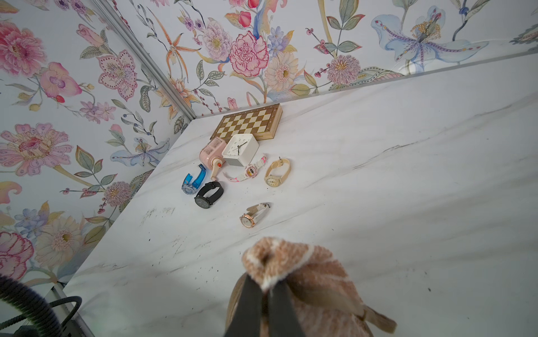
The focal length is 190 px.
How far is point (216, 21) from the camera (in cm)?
59.7
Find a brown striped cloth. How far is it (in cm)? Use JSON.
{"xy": [299, 263], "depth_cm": 8.0}
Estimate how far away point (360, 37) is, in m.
0.489
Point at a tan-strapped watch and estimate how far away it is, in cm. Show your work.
Position in the image: (273, 180)
Opposite edges: (269, 185), (286, 158)
Size in the image = √((286 - 269)² + (185 - 158)²) = 32 px
Actual size ≈ 7.9 cm
Depth = focal length · actual size / size in the image = 190 · 7.9 / 32 = 46.9 cm
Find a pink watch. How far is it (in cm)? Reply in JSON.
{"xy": [251, 170], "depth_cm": 48.2}
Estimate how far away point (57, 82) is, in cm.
60.1
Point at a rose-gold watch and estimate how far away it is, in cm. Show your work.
Position in the image: (256, 212)
Opposite edges: (243, 224), (265, 202)
Size in the image = √((265 - 243)² + (224 - 202)²) = 31 px
Actual size ≈ 6.4 cm
Depth = focal length · actual size / size in the image = 190 · 6.4 / 31 = 39.2 cm
